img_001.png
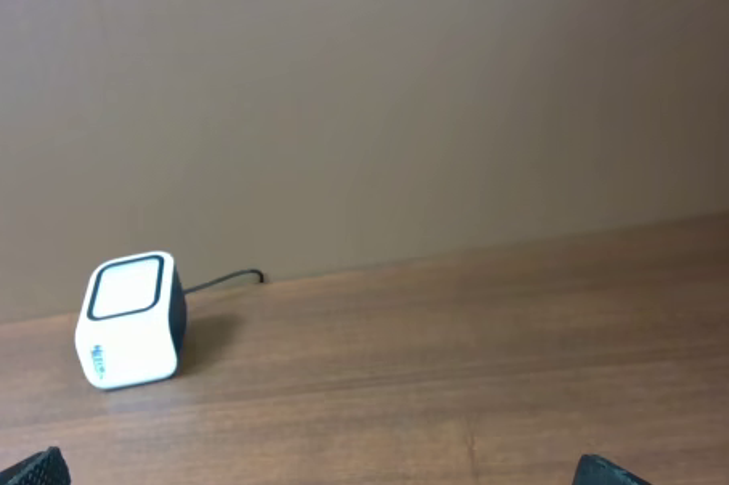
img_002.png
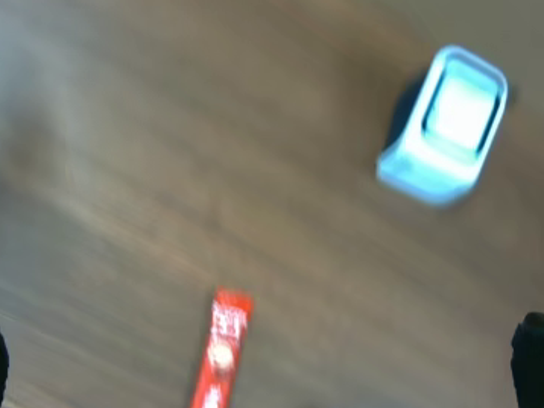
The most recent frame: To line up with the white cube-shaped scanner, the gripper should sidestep right.
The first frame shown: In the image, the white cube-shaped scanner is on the left.
